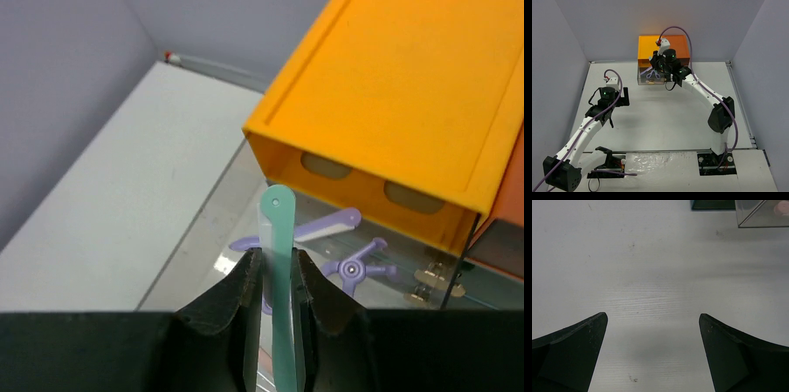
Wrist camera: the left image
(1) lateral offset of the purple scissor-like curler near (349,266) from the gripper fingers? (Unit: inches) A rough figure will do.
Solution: 2 inches to the right
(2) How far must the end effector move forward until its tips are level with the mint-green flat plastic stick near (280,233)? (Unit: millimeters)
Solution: about 6 millimeters
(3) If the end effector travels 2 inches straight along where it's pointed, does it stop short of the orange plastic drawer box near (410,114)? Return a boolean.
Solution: true
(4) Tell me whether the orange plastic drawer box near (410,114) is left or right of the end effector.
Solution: right
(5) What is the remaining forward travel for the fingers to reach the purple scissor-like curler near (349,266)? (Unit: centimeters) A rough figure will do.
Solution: about 4 centimeters
